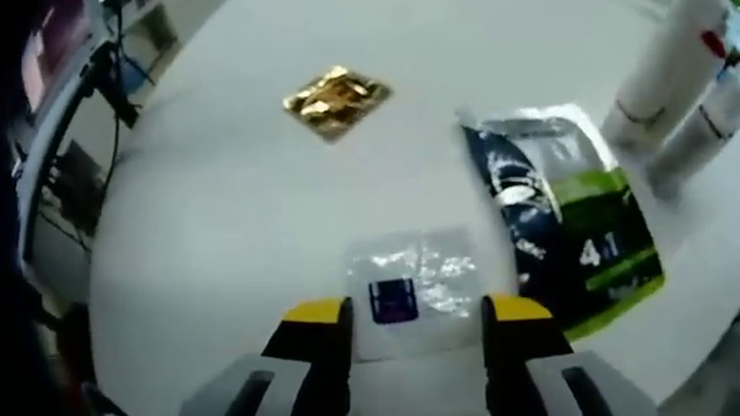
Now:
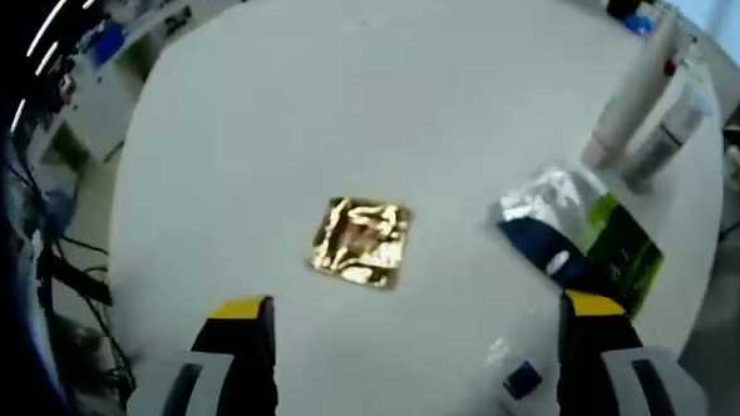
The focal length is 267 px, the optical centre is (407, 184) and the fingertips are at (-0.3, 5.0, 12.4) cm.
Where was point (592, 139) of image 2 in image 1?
[614, 106]
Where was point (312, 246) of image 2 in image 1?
[295, 91]
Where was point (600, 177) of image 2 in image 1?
[614, 151]
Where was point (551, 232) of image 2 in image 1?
[523, 162]
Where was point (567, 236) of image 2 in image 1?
[542, 177]
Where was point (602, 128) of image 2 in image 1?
[624, 89]
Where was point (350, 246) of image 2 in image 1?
[320, 95]
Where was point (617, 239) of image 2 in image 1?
[609, 217]
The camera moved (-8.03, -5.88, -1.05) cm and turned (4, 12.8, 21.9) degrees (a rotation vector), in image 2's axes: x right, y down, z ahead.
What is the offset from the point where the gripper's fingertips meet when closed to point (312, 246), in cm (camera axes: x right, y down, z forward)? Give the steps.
Match in image 1: (295, 91)
Lens distortion: too large to triangulate
Estimated depth ≈ 18.0 cm
Right of the camera ≈ -6.8 cm
Down from the camera ≈ 4.5 cm
Offset = (right, down, depth) − fingertips = (-6.8, 4.5, 18.0) − (-0.3, 5.0, 12.4) = (-6.5, -0.5, 5.6) cm
Between the fingers? no
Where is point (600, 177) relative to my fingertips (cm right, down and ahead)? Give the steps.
Match in image 1: (614, 151)
Lens distortion: too large to triangulate
Estimated depth ≈ 21.3 cm
Right of the camera ≈ 18.9 cm
Down from the camera ≈ -0.7 cm
Offset = (right, down, depth) − fingertips = (18.9, -0.7, 21.3) − (-0.3, 5.0, 12.4) = (19.2, -5.7, 8.9) cm
Between the fingers? no
